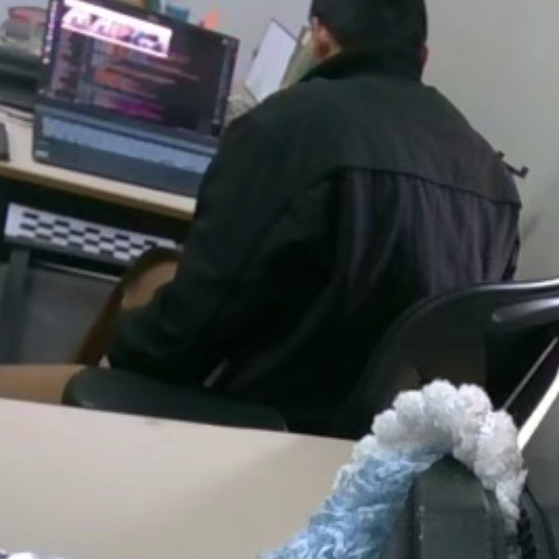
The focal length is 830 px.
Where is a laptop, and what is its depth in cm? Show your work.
Pixel: (135, 82)
Endpoints: (43, 71), (224, 112)
Size in pixels = √((224 − 43)² + (112 − 71)²) = 186 px
True size ≈ 29.1 cm
Distance = focal length × true size ÷ size in pixels = 830 × 29.1 ÷ 186 = 129.9 cm
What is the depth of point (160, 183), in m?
1.261
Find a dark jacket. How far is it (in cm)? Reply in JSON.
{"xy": [354, 197], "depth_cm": 93.3}
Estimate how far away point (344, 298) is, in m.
0.947
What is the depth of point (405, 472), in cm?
9.6
